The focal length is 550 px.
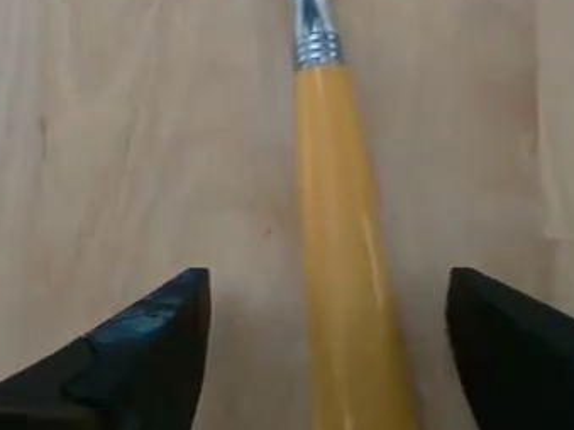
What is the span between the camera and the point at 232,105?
121 millimetres

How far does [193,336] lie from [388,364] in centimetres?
3.4

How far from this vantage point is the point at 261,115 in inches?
4.70

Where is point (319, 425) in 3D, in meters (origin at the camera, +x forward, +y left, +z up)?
(0.095, -0.005, -0.036)

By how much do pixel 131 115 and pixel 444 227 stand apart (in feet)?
0.23

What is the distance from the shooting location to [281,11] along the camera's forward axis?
12.8 cm

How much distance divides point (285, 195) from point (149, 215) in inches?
1.12

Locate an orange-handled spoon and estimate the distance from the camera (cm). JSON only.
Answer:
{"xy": [341, 234], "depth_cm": 10.2}

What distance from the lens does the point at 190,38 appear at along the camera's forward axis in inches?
5.00

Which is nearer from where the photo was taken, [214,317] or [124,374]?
[124,374]

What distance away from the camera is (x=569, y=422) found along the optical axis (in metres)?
0.07

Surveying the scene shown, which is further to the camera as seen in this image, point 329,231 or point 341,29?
point 341,29

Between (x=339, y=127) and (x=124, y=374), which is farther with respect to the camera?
(x=339, y=127)

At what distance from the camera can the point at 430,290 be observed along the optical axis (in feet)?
0.34

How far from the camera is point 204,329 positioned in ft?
0.32

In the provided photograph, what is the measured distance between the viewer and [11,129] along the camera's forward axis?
0.12m

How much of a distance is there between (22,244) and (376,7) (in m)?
0.09

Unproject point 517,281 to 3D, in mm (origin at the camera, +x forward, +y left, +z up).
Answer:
(101, -42, -12)
